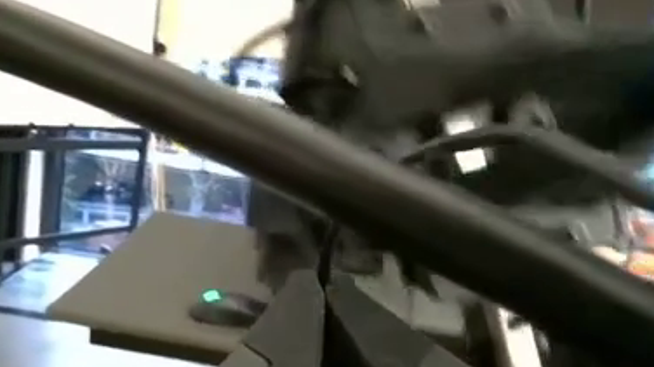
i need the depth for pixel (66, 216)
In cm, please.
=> Roughly 304.3 centimetres from the viewpoint.
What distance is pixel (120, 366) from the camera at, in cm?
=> Pixel (120, 366) sits about 221.4 centimetres away.
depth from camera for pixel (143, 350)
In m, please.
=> Around 0.764 metres.
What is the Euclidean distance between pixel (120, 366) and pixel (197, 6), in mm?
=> The distance is about 1939 millimetres.
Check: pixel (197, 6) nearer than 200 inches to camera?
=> yes
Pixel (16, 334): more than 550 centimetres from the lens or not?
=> no
